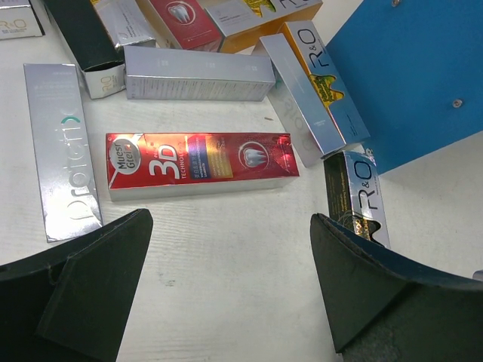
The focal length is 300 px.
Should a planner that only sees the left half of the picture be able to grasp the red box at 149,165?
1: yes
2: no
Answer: 1
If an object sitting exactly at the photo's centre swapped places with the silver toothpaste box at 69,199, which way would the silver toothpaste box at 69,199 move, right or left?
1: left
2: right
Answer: 2
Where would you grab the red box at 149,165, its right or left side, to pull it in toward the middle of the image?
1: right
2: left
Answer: 1
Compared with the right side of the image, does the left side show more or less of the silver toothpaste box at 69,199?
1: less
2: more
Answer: 2
